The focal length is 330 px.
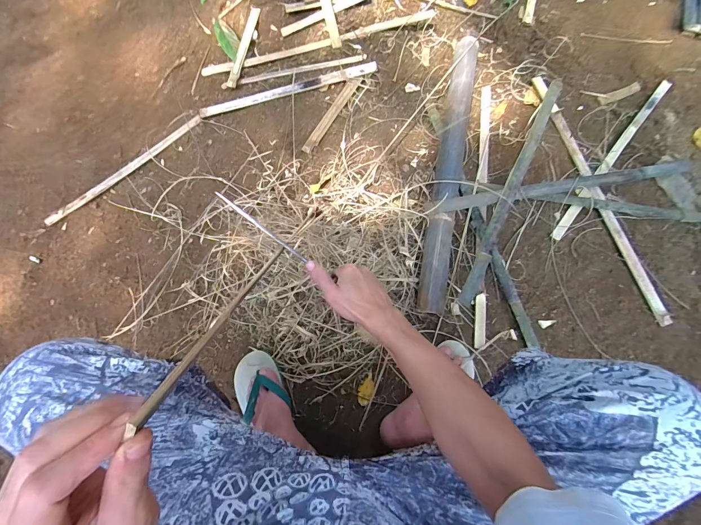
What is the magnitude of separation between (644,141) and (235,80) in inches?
45.65

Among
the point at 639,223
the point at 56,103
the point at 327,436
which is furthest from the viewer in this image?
the point at 56,103

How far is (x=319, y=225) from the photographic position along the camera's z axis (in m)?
0.784

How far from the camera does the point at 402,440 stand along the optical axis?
1.992 feet

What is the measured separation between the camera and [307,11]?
0.910 meters

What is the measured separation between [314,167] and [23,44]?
1.018 meters

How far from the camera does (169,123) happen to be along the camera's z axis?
90.0 cm

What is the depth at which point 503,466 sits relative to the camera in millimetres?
315

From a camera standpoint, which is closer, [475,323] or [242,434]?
[242,434]

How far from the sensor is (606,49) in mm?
1003

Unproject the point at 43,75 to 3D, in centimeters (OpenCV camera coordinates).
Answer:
(-92.0, -56.2, 97.5)

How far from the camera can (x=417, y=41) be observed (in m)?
0.924

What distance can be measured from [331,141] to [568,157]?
64.3 centimetres

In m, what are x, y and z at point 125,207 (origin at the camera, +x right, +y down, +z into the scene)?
(-0.588, -0.144, 0.851)

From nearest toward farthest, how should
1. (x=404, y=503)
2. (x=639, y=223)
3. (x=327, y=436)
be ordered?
1. (x=404, y=503)
2. (x=327, y=436)
3. (x=639, y=223)

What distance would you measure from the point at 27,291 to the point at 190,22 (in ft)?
2.838

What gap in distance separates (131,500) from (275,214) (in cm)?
66.3

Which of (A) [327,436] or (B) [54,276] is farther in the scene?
(B) [54,276]

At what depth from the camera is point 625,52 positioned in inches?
39.67

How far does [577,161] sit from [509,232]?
28.3 centimetres

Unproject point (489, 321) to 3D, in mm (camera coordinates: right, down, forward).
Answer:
(331, 140, 771)

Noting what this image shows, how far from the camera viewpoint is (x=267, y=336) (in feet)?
2.427

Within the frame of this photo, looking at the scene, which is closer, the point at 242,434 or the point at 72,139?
the point at 242,434
